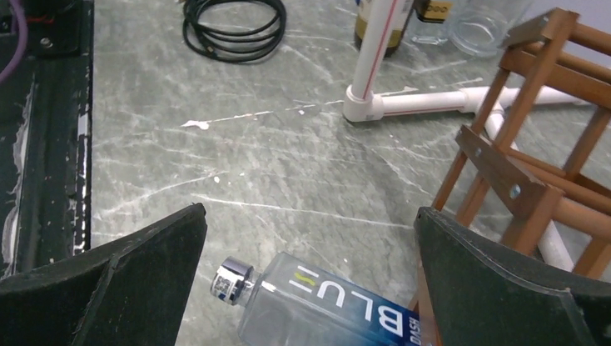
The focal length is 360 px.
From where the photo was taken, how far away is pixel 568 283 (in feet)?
0.226

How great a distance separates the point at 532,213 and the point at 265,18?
19.79 inches

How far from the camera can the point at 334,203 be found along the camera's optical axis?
0.417 metres

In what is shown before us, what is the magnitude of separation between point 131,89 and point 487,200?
0.474 meters

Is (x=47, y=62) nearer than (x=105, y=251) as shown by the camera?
No

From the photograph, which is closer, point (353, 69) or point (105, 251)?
point (105, 251)

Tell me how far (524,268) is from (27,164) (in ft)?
1.603

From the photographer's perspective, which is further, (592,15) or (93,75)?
(592,15)

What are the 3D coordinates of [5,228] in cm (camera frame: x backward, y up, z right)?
(-37.4, -5.5, -30.1)

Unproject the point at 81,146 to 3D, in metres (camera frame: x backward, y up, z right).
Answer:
(-0.431, 0.031, -0.260)

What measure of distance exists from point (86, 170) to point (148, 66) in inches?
6.63

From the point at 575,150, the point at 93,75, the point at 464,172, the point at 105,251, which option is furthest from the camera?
the point at 93,75

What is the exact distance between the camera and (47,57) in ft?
1.595

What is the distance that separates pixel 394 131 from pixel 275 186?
0.176 m

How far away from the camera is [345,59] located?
53.4 cm

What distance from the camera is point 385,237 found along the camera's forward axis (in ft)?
1.318

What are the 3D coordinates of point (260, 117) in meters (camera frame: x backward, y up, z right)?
(-0.470, 0.071, -0.058)

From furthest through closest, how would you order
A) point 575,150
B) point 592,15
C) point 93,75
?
point 592,15, point 93,75, point 575,150

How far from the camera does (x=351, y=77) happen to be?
519mm

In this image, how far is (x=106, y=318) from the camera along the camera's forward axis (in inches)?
3.35

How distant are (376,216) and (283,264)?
0.529 ft

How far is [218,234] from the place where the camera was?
1.280 feet

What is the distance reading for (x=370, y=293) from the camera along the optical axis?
298mm
